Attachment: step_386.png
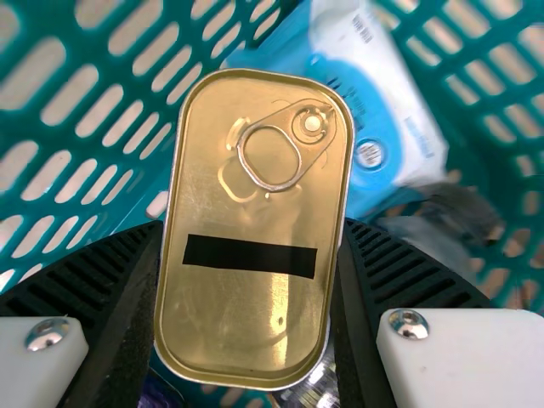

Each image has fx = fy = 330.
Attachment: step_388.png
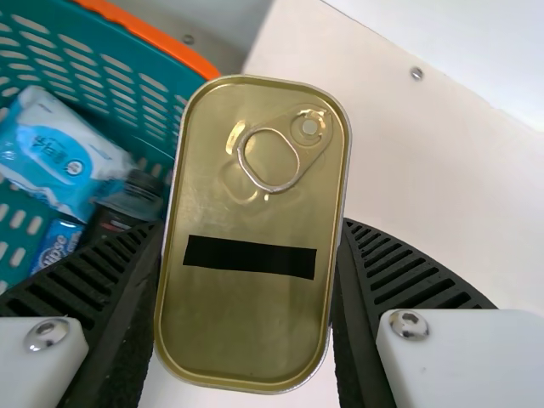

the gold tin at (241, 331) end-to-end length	4.2 in
